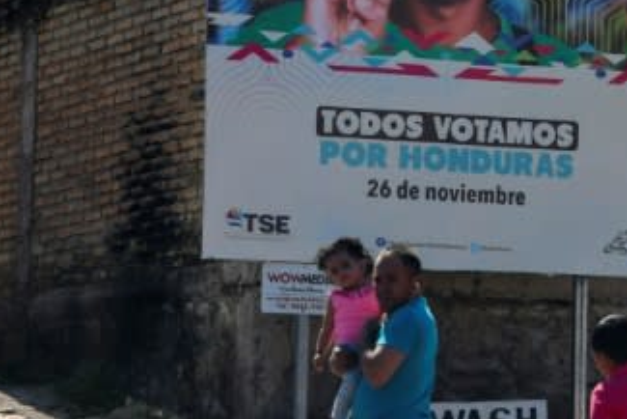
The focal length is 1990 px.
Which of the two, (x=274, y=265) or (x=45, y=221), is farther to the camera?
(x=45, y=221)

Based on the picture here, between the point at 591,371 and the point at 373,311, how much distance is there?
12.7 feet

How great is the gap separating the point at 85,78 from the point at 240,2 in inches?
99.1

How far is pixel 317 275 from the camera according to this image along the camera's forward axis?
13902mm

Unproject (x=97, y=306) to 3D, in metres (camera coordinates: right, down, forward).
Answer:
(-1.70, 0.76, 15.87)

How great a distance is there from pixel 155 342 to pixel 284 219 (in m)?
1.82

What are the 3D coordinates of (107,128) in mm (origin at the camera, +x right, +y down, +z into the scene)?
(-1635, -644, 15974)

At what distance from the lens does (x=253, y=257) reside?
13936 millimetres

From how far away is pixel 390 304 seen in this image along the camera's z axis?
315 inches

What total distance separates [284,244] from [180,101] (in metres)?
1.78

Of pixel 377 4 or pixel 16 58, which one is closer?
pixel 377 4

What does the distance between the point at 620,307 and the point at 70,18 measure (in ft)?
17.0

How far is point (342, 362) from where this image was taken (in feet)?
26.5

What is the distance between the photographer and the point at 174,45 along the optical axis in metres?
15.3

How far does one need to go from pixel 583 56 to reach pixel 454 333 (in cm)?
224

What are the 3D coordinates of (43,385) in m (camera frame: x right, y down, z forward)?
(-2.13, 1.39, 15.93)

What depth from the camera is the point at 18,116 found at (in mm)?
17124

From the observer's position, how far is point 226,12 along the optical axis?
14.2 m

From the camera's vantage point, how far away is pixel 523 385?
14.7 m

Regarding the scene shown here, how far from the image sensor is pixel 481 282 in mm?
14684
